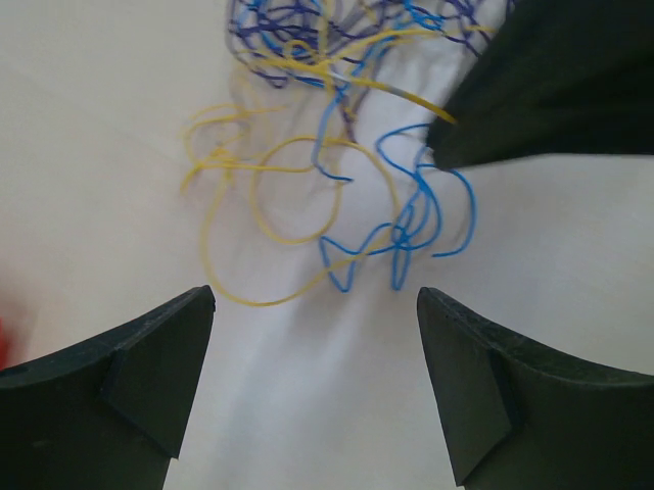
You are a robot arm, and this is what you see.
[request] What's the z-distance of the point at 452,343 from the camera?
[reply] 111 mm
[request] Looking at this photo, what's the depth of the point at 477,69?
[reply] 87 mm
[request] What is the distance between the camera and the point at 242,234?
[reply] 261 mm
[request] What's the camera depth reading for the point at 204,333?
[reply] 143 mm
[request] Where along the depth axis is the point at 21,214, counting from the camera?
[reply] 282 mm
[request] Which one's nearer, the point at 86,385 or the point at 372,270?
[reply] The point at 86,385
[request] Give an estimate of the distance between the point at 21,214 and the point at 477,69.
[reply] 319 mm
